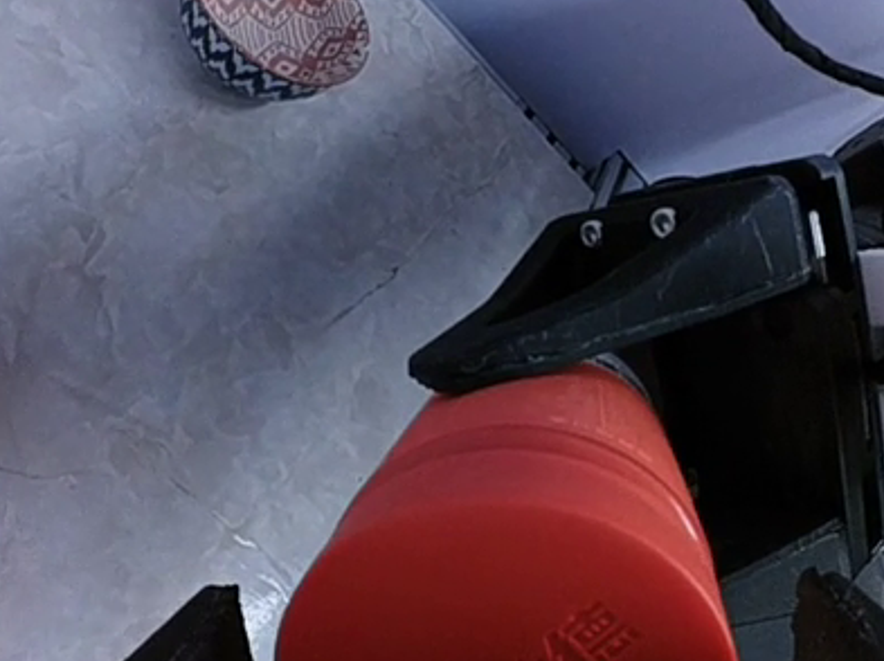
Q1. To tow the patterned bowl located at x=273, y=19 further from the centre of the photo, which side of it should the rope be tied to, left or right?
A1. left

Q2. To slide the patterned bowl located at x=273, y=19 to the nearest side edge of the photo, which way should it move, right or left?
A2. left

